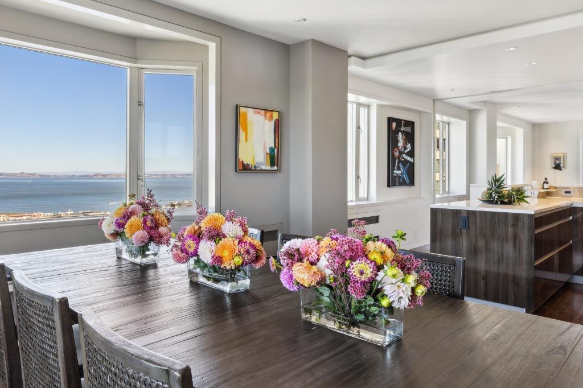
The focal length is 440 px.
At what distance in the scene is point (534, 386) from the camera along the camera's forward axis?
104 cm

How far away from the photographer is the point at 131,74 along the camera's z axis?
166 inches

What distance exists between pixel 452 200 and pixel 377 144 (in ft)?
7.75

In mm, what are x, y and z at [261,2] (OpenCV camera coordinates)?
(-245, -1534, 3437)

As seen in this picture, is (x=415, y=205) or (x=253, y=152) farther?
(x=415, y=205)

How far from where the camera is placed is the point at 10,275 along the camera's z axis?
2.07 meters

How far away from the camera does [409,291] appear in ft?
4.06

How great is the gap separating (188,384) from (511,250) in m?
3.72

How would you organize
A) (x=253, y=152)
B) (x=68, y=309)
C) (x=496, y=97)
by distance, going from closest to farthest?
(x=68, y=309), (x=253, y=152), (x=496, y=97)

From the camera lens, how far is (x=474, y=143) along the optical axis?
8159 mm

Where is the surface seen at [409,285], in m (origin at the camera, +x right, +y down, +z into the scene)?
(0.34, 0.26, 1.26)

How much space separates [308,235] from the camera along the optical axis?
4.43 m

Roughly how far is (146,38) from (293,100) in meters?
1.58

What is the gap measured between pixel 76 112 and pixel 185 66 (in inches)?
43.6

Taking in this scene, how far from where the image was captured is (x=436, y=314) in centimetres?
154

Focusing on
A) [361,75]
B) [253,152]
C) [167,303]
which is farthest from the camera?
[361,75]

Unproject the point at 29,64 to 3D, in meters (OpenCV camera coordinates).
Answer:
(-2.26, -1.12, 3.69)

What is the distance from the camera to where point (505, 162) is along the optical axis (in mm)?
10325

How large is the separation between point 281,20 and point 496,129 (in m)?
5.94

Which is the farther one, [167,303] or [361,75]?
[361,75]

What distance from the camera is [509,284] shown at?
3.85m

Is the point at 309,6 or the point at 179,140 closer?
the point at 309,6

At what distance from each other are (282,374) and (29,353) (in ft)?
2.86
